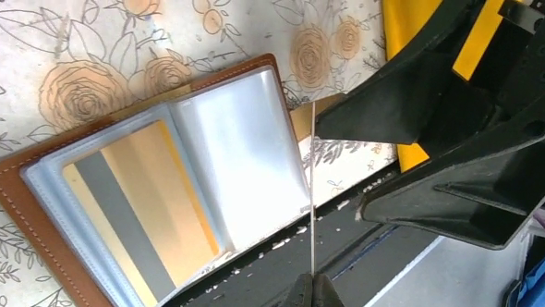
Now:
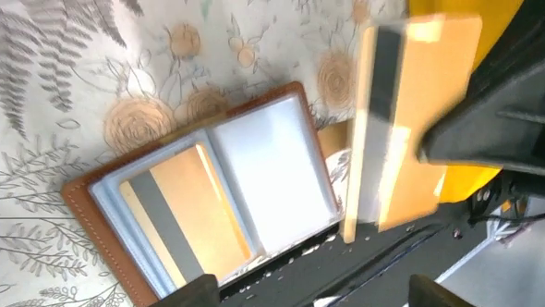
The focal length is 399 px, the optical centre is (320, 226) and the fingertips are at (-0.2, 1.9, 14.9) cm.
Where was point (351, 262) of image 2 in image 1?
[322, 255]
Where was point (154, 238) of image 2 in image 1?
[108, 234]
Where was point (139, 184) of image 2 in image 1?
[88, 168]
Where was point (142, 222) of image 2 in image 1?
[93, 215]
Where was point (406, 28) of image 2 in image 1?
out of view
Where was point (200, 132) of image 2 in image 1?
[161, 107]
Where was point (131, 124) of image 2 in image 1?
[74, 93]
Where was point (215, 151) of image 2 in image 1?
[179, 130]
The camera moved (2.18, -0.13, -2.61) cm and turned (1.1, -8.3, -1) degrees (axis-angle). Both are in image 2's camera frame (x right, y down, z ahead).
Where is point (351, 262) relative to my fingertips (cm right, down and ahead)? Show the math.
Same point in image 1: (322, 255)
Lens distortion: small
Corrected for the turn = (322, 255) rotated by (-1.1, 8.3, 1) degrees = (380, 264)
Shift in x = 380 − 351 = 29 px
Pixels from centre = 380 − 320 = 60 px
Depth = (focal length × move right − pixels from centre × move ahead) ÷ shift = (399 × 2.18 − 60 × (-2.61)) ÷ 29 = (869.82 − (-156.6)) ÷ 29 = 1026.42 ÷ 29 = 35.4 cm
Right of the camera = (x − centre x) × depth ÷ focal length = (351 − 320) × 35.4 ÷ 399 = 2.8 cm
Down from the camera = (y − centre y) × depth ÷ focal length = (262 − 226) × 35.4 ÷ 399 = 3.2 cm
From the fingertips = (right, down, depth) − fingertips = (2.8, 3.2, 35.4) − (-0.2, 1.9, 14.9) = (3.0, 1.3, 20.5) cm
Would the fingertips close on that exact spot? no
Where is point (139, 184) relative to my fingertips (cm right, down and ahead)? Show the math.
Same point in image 1: (88, 168)
Lens distortion: small
Corrected for the turn = (88, 168) rotated by (-1.1, 8.3, 1) degrees = (161, 176)
Shift in x = 161 − 139 = 22 px
Pixels from centre = 161 − 320 = -159 px
Depth = (focal length × move right − pixels from centre × move ahead) ÷ shift = (399 × 2.18 − (-159) × (-2.61)) ÷ 22 = (869.82 − 414.99) ÷ 22 = 454.83 ÷ 22 = 20.7 cm
Right of the camera = (x − centre x) × depth ÷ focal length = (139 − 320) × 20.7 ÷ 399 = -9.4 cm
Down from the camera = (y − centre y) × depth ÷ focal length = (184 − 226) × 20.7 ÷ 399 = -2.2 cm
From the fingertips = (right, down, depth) − fingertips = (-9.4, -2.2, 20.7) − (-0.2, 1.9, 14.9) = (-9.2, -4.1, 5.8) cm
Would the fingertips close on that exact spot? no
